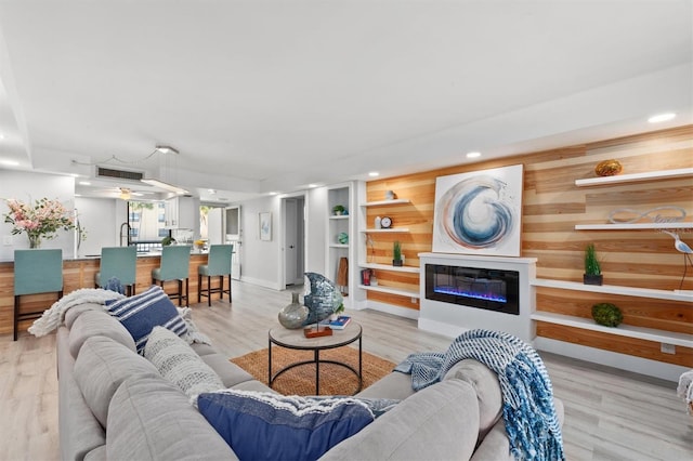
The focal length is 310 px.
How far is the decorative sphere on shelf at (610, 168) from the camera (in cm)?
294.9
